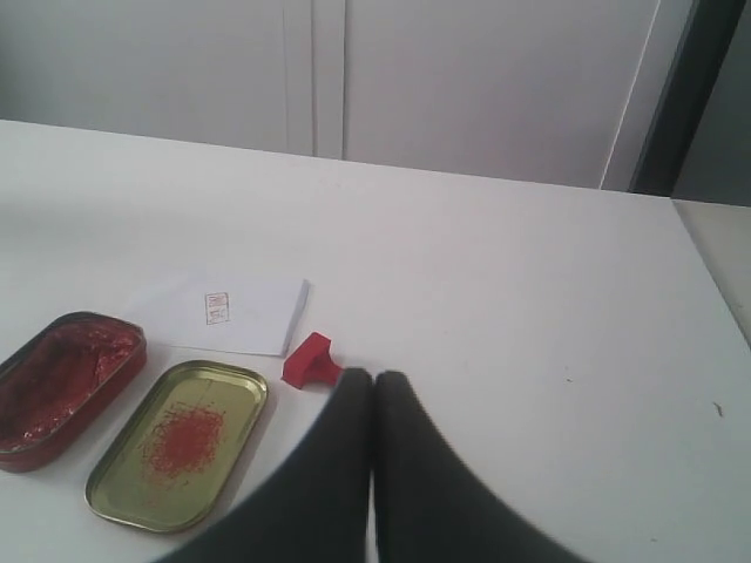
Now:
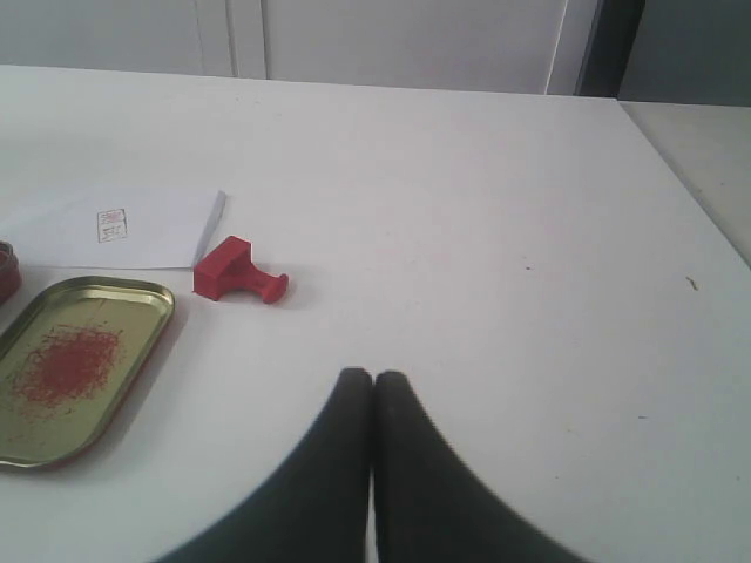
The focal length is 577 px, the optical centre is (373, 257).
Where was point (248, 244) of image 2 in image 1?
[328, 341]
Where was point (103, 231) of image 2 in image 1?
[210, 314]
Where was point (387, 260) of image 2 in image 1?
[445, 360]
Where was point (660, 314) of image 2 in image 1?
[685, 437]
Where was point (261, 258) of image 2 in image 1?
[336, 349]
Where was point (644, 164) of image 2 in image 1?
[689, 275]
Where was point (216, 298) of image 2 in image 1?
[300, 387]
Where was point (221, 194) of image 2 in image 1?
[305, 283]
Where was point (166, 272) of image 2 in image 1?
[260, 358]
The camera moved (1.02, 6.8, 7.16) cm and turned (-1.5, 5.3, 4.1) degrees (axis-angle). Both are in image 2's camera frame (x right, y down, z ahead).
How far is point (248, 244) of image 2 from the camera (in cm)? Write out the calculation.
Match in image 1: (328, 341)
Lens distortion: small
Without the rotation = (328, 341) rotated by (1.5, -5.3, -4.1) degrees = (280, 331)
Parallax in y = 331 - 244 = 87 px
Pixels from centre = 331 - 257 = 74 px
Depth = (focal length * move down - pixels from centre * move ahead) / parallax = (577 * 6.8 - 74 * 7.16) / 87 = (3923.6 - 529.84) / 87 = 3393.76 / 87 = 39.0 cm
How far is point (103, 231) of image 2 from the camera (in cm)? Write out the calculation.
Match in image 1: (210, 314)
Lens distortion: small
Without the rotation = (210, 314) rotated by (1.5, -5.3, -4.1) degrees = (155, 314)
Parallax in y = 314 - 231 = 83 px
Pixels from centre = 314 - 257 = 57 px
Depth = (focal length * move down - pixels from centre * move ahead) / parallax = (577 * 6.8 - 57 * 7.16) / 83 = (3923.6 - 408.12) / 83 = 3515.48 / 83 = 42.4 cm
